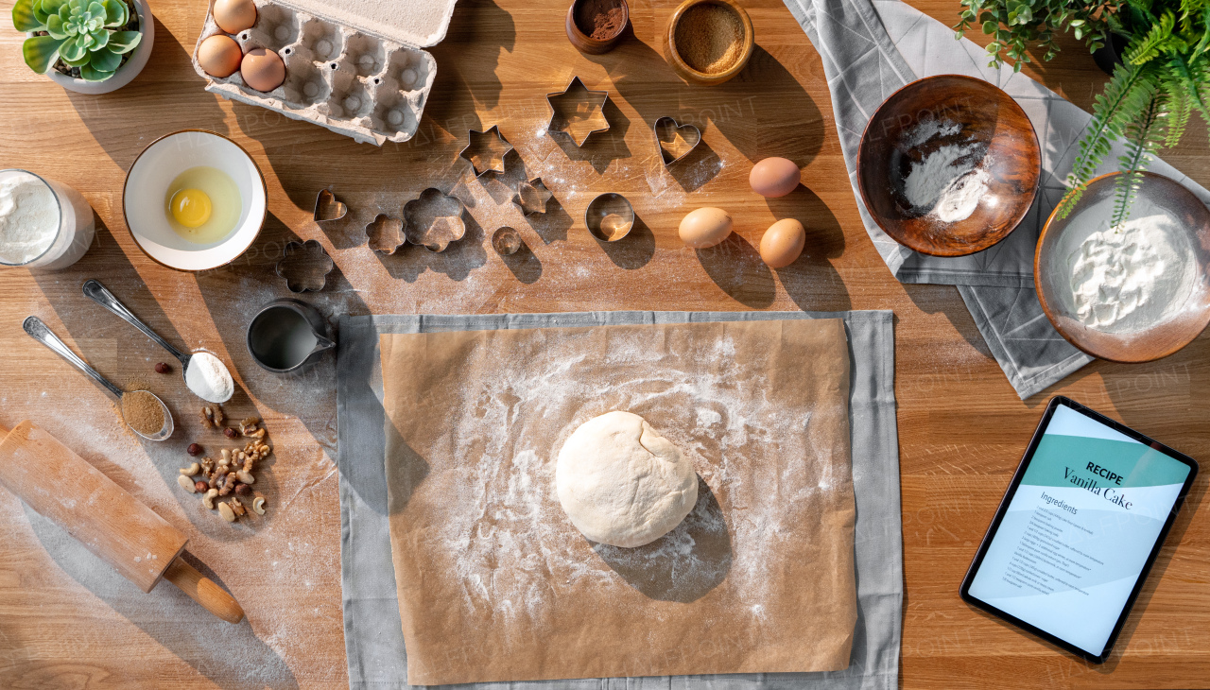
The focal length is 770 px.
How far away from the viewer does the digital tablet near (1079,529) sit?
85.5 cm.
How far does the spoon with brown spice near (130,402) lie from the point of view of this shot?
82.8 cm.
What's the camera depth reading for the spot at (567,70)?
85.9 cm.
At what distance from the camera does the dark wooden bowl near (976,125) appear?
82.0 cm.
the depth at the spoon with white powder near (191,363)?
83.2 cm.
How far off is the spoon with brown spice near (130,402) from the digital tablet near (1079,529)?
104.6 cm.
